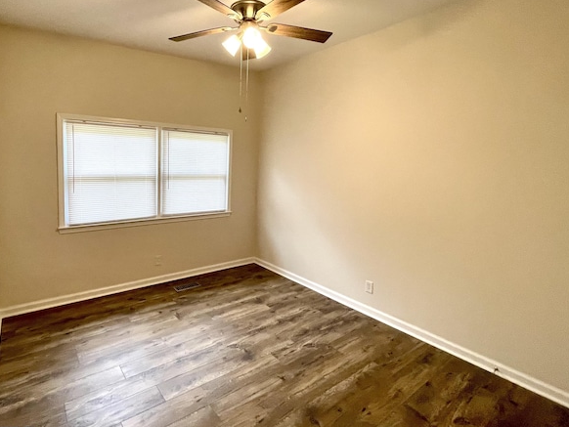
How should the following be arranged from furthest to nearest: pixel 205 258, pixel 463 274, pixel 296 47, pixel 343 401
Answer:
1. pixel 205 258
2. pixel 296 47
3. pixel 463 274
4. pixel 343 401

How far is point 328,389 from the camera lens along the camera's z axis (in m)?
2.26

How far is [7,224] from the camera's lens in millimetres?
2987

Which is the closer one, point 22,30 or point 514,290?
point 514,290

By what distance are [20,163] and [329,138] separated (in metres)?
3.06

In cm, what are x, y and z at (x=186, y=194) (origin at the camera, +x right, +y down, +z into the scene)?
(-125, -24, 416)

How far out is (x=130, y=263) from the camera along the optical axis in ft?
12.4

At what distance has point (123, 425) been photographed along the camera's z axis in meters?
1.87

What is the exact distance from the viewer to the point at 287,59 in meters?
3.96

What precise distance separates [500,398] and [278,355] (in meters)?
1.55

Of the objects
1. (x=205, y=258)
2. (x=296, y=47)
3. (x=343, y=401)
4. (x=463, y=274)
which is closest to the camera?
(x=343, y=401)

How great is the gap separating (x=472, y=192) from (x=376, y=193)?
0.87 metres

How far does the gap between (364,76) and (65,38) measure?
114 inches

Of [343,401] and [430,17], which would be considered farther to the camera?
[430,17]

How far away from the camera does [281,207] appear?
4439 mm

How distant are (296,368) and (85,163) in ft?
9.39

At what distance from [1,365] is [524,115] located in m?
4.08

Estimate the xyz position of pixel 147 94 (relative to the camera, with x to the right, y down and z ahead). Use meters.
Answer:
(-1.54, -1.34, 3.66)

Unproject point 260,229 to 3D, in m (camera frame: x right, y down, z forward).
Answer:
(-0.35, 0.23, 4.83)

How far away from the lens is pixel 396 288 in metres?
3.16

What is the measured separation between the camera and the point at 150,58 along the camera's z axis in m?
3.63

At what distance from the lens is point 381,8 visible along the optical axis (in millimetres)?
2640
